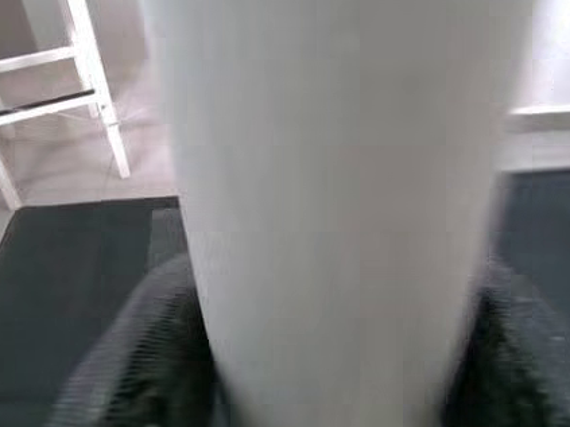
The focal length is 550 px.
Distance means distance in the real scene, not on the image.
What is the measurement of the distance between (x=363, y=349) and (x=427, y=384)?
1.3cm

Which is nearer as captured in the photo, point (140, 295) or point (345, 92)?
point (345, 92)

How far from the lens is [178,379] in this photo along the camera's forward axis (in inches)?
2.53

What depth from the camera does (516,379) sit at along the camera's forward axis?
2.41 inches

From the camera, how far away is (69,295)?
332 mm

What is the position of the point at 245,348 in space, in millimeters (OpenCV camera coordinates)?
(-5, 16, 64)

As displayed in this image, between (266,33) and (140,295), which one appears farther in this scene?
(140,295)

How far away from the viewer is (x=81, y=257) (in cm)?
35.7

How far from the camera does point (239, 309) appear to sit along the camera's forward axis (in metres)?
0.061

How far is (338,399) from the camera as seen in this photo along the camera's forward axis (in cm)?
6.5

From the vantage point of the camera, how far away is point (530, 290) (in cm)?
7.1

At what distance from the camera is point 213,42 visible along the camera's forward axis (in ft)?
0.170

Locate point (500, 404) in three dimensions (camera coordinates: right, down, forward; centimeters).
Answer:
(2.5, 2.2, 6.4)

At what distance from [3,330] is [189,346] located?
29.2 cm

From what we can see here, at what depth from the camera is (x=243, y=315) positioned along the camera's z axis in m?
0.061

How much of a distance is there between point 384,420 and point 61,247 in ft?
1.107

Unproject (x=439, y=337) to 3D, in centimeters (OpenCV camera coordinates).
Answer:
(1.8, 1.4, 6.3)
